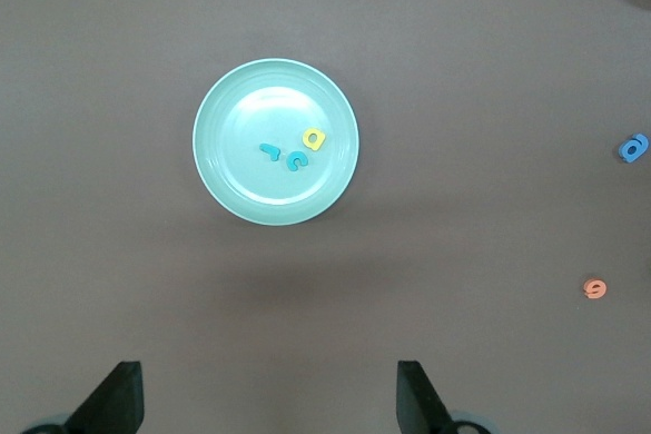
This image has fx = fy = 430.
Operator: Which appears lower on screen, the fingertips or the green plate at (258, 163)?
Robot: the fingertips
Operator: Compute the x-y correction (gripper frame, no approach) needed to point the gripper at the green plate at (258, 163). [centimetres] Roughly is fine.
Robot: 4 left, 8 up
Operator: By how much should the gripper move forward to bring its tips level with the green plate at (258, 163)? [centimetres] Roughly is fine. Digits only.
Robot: 38
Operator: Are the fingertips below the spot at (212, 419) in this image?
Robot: no
